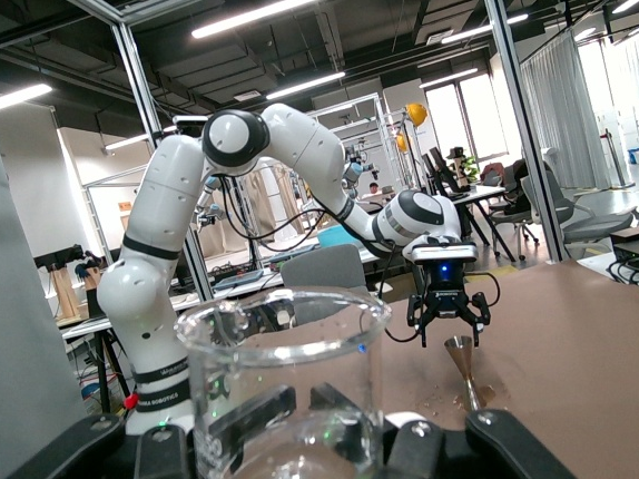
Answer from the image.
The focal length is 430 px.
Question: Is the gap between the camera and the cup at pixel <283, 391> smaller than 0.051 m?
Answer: no

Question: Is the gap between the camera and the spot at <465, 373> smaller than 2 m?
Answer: yes

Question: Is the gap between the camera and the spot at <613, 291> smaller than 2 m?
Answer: yes

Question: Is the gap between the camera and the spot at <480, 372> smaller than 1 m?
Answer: yes

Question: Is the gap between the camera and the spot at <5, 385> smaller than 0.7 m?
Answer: no

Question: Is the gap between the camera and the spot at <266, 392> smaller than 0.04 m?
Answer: no

